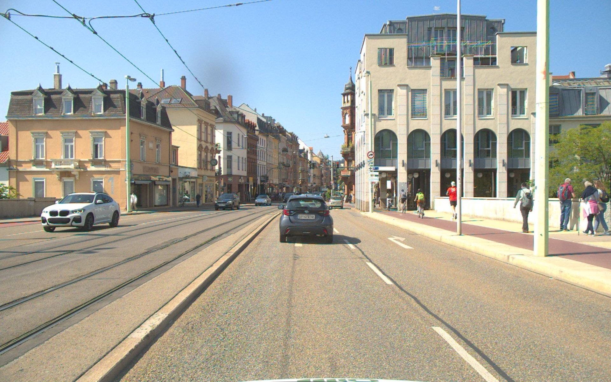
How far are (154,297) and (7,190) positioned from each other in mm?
37259

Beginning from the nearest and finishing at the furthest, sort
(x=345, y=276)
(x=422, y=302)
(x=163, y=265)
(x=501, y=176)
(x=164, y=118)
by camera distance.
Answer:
(x=422, y=302)
(x=345, y=276)
(x=163, y=265)
(x=501, y=176)
(x=164, y=118)

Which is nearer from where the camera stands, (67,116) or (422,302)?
(422,302)

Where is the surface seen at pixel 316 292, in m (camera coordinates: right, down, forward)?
(0.10, 1.58, 8.14)

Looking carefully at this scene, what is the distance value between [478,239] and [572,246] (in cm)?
299

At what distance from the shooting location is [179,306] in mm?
6653

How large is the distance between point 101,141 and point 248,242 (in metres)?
36.4

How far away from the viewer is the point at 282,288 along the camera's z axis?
837cm

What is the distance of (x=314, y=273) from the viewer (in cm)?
1007

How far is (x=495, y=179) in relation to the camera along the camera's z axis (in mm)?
49261

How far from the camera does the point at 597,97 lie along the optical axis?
44.6 metres

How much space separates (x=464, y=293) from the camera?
8260 mm

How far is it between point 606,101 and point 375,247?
1542 inches

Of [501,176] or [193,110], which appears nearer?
[501,176]

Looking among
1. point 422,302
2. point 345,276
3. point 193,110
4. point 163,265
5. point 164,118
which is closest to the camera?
point 422,302

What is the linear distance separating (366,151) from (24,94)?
32086 millimetres

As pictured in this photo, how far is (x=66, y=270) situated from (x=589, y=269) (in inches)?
393

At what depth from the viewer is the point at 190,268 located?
1007 cm

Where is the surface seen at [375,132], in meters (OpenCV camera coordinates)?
(5.62, -4.57, 44.59)

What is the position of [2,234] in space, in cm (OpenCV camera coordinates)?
(-1303, 186, 2171)

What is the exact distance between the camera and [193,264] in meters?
10.6

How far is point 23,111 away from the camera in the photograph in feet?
156
